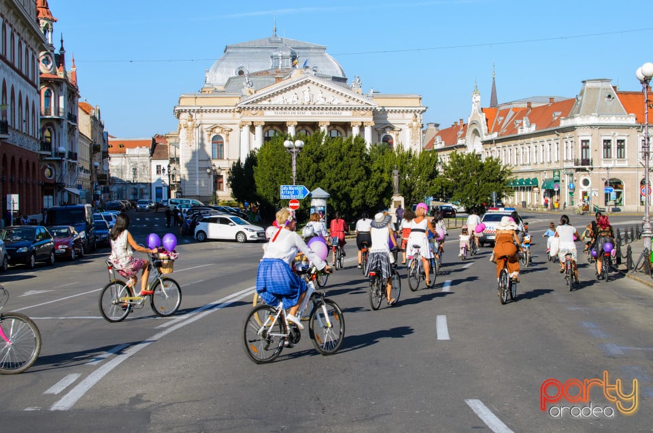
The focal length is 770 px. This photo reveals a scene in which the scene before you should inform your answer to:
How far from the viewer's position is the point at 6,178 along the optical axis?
42875 millimetres

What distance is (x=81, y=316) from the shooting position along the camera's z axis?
44.1 feet

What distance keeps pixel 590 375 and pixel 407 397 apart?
2.32 meters

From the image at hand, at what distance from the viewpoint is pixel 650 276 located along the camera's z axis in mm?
20344

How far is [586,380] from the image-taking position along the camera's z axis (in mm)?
8125

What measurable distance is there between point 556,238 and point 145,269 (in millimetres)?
10161

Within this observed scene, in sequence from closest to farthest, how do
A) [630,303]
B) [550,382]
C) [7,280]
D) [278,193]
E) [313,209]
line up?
[550,382], [630,303], [7,280], [313,209], [278,193]

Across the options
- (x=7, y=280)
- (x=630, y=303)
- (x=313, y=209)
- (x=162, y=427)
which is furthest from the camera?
(x=313, y=209)

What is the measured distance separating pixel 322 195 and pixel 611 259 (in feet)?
71.6

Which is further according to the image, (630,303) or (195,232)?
(195,232)

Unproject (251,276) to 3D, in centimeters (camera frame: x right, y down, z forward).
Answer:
(-209, 167, 2145)

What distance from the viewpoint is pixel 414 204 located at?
6119cm

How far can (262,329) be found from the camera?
8859mm

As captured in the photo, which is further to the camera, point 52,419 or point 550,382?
point 550,382

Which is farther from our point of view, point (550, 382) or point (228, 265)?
point (228, 265)

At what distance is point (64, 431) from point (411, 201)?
55.7 meters

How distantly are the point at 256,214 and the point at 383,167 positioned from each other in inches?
606

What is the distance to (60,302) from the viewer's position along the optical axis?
15758 mm

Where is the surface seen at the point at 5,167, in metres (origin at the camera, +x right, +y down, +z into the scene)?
(-17.96, -2.72, 43.19)

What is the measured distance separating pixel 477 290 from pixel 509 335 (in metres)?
6.25

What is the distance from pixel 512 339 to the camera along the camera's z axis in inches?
425

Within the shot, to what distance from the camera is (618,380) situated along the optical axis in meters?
8.12

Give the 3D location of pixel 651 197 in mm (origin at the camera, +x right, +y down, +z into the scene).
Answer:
(29852, -1778, 70750)
